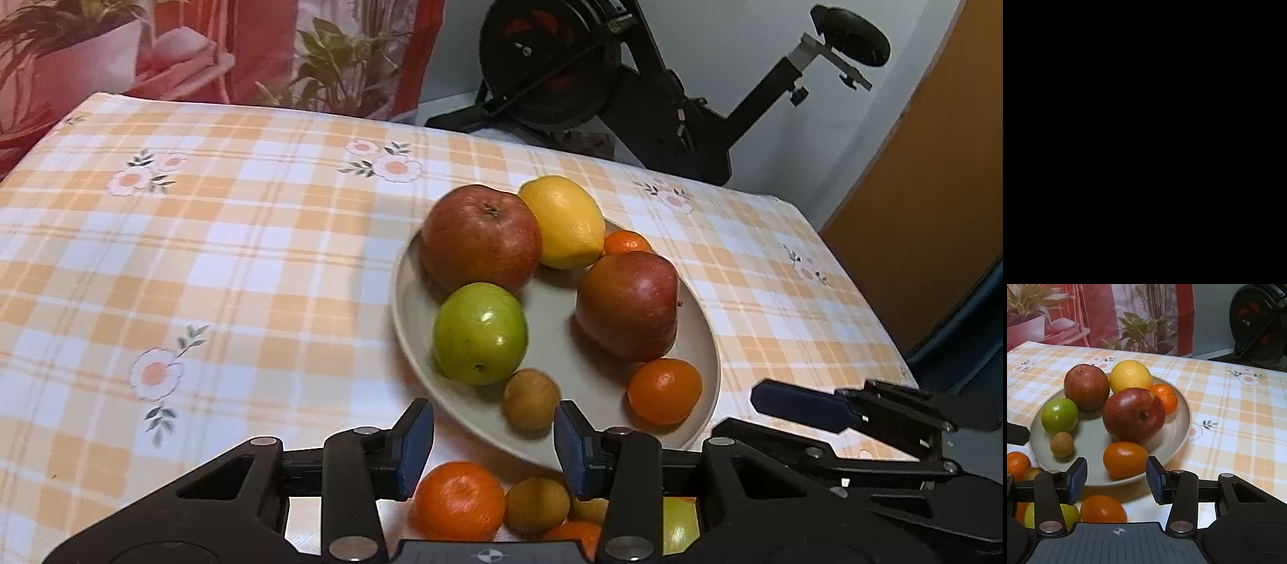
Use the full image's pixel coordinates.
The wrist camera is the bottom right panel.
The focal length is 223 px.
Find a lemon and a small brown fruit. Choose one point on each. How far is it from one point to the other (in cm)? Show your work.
Lemon: at (1130, 375), depth ≈ 27.8 cm
Small brown fruit: at (1063, 444), depth ≈ 23.5 cm
Gap in the image plane ≈ 11.0 cm
Depth gap = 27.8 - 23.5 = 4.3 cm
Straight-line distance = √(gap in the image plane² + depth gap²) = √(11.0² + 4.3²) = 11.8 cm
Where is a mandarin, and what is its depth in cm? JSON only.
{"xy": [1015, 465], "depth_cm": 21.9}
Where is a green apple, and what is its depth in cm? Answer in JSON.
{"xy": [1060, 417], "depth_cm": 25.3}
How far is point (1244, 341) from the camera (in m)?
1.140
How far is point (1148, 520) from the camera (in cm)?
17.8
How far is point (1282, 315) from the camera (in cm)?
79.5
